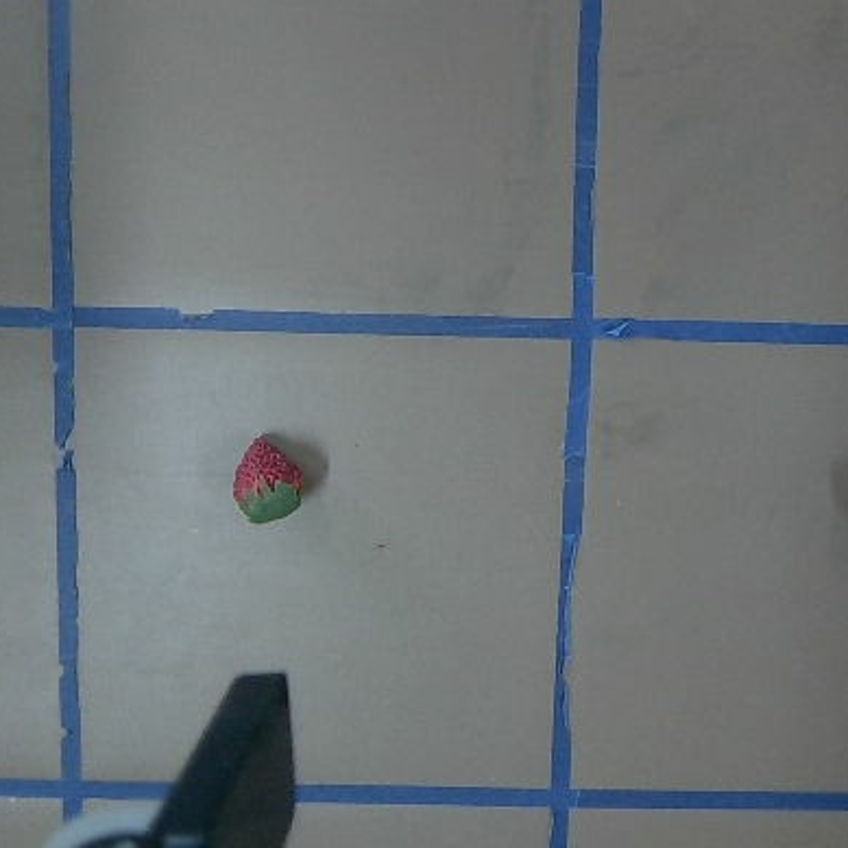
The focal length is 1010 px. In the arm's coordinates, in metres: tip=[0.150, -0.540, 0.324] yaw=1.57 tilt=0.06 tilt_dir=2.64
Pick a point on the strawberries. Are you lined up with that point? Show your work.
Strawberries: at (267, 480)
Spot straight below the gripper: (530, 412)
Offset right in the picture ≈ -0.120 m
Offset up in the picture ≈ -0.024 m
Picture right, in the arm's axes = (cos(yaw), sin(yaw)) = (cos(1.57), sin(1.57)) = (0.001, 1.000)
Picture up, in the arm's axes = (-sin(yaw), cos(yaw)) = (-1.000, 0.001)
Move = offset right × picture right + offset up × picture up = -0.120 × (0.001, 1.000) + (-0.024) × (-1.000, 0.001) = (0.024, -0.120) m
Target = tip + move = (0.150, -0.540) + (0.024, -0.120) = (0.174, -0.660) m
Length of the move = √(0.024² + (-0.120)²) = 0.122 m
Lined up (within 0.02 m)? 0.122 ≥ 0.02, so no
